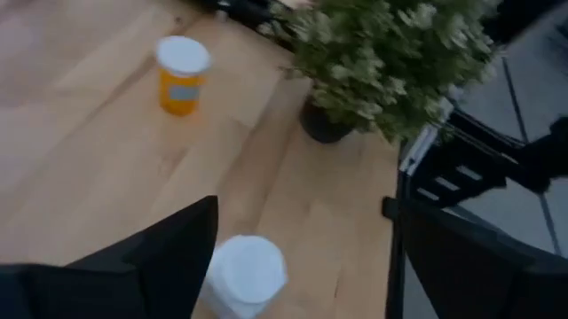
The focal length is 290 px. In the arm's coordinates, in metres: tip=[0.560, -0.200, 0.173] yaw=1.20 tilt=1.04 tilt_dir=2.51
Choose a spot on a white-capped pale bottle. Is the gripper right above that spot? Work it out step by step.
White-capped pale bottle: at (241, 275)
Spot straight below the gripper: (246, 269)
Offset right in the image ~ -0.002 m
Offset up in the image ~ -0.003 m
Image right, in the arm's axes = (cos(yaw), sin(yaw)) = (cos(1.20), sin(1.20)) = (0.362, 0.932)
Image up, in the arm's axes = (-sin(yaw), cos(yaw)) = (-0.932, 0.362)
Move = offset right * image right + offset up * image up = -0.002 * (0.362, 0.932) + (-0.003) * (-0.932, 0.362) = (0.002, -0.003) m
New position = tip + move = (0.560, -0.200) + (0.002, -0.003) = (0.562, -0.203) m
Distance to move = sqrt(0.002**2 + (-0.003)**2) = 0.004 m
Lined up (within 0.02 m)? 0.004 < 0.02, so yes
